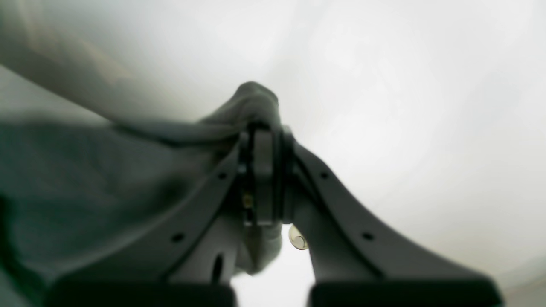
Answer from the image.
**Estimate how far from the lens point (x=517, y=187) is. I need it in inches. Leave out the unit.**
21.4

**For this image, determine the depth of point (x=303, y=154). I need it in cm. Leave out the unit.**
9.5

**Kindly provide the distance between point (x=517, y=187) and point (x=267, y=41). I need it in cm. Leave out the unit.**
66.2

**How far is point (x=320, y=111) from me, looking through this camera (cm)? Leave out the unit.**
49.5

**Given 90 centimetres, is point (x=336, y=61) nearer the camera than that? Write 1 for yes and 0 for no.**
1

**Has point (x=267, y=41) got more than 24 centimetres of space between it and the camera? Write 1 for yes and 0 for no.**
1

